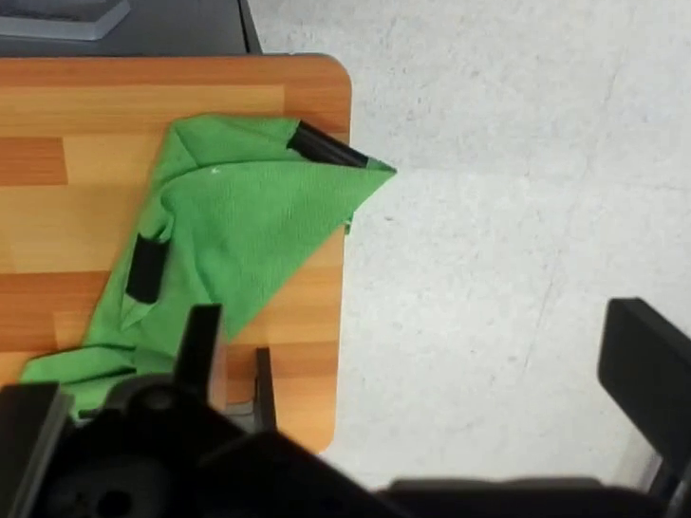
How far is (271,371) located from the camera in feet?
1.603

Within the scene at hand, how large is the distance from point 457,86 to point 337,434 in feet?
2.020

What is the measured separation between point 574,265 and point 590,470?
45.7 centimetres

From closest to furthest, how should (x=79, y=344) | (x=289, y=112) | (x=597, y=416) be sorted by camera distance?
1. (x=289, y=112)
2. (x=79, y=344)
3. (x=597, y=416)

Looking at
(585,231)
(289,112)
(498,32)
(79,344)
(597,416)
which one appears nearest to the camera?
(289,112)

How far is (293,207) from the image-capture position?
1.378 ft

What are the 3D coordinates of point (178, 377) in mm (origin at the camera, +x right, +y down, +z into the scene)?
(-30, 21, 124)

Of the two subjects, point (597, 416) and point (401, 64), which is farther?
point (597, 416)

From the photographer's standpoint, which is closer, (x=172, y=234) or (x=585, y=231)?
(x=172, y=234)

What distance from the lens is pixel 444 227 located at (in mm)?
1030

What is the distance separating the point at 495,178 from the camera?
1.007 meters

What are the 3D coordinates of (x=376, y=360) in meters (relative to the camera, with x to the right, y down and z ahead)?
(0.049, 0.163, 1.130)

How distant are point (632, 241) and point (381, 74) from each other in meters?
0.478

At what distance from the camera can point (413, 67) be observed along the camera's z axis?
927mm

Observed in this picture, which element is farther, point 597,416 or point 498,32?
point 597,416

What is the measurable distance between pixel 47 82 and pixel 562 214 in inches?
32.41

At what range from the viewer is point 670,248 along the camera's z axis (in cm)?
110.9

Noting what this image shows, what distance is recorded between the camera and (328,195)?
0.416m

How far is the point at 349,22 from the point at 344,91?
1.707 feet

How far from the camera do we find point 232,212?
422mm

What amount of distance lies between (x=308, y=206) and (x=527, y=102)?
0.637 meters

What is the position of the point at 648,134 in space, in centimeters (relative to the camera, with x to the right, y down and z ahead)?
(42.9, -17.8, 101.4)

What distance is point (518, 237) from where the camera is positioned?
1.056m
